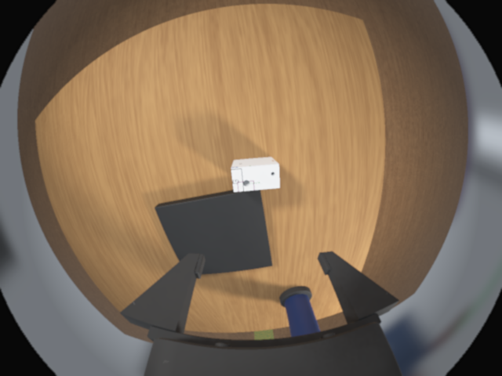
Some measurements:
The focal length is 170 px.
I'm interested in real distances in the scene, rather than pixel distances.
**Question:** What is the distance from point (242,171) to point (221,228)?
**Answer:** 122 mm

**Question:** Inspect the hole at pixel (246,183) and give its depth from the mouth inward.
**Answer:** 9 mm

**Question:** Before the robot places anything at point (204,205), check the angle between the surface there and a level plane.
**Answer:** 0 degrees

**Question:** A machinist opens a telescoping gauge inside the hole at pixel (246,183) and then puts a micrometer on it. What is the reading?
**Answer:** 9 mm

